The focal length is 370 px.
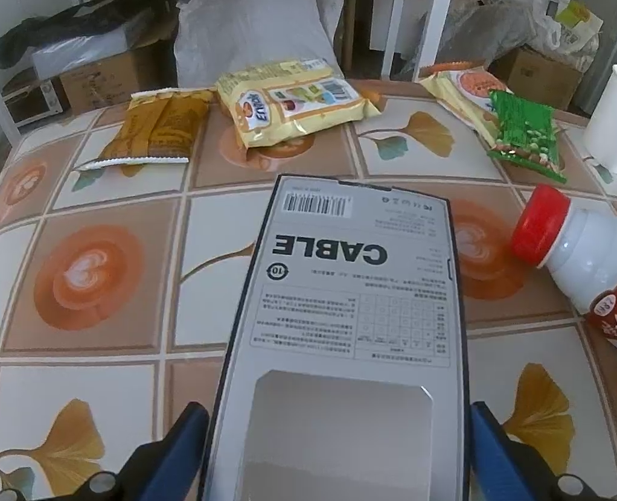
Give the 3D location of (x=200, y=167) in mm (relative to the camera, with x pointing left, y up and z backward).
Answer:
(66, 52, -217)

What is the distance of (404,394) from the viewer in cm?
10.6

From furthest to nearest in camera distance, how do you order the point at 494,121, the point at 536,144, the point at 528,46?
the point at 528,46 > the point at 494,121 > the point at 536,144

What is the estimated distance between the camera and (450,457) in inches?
3.55

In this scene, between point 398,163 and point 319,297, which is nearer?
point 319,297

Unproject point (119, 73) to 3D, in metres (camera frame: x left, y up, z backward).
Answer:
(0.514, 0.504, -0.840)

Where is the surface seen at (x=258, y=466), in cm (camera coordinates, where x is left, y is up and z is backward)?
(1.5, -6.0, -9.2)

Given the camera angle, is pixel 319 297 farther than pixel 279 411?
Yes

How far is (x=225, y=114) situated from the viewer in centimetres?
25.4

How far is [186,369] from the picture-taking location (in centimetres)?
13.9

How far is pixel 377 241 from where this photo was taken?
0.145 metres

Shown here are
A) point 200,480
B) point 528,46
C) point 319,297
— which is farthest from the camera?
point 528,46

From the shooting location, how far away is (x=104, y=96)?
2.899 feet

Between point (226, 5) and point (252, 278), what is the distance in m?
1.112

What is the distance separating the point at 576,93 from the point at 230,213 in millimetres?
1798

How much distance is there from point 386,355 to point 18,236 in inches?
9.10

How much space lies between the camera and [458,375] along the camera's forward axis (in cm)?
10.8

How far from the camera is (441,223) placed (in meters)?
0.152

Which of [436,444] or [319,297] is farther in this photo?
[319,297]

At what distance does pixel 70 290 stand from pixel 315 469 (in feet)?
0.494

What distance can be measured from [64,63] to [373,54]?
3.519 ft

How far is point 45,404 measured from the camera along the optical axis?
0.125 metres

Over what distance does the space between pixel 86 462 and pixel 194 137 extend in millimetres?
194
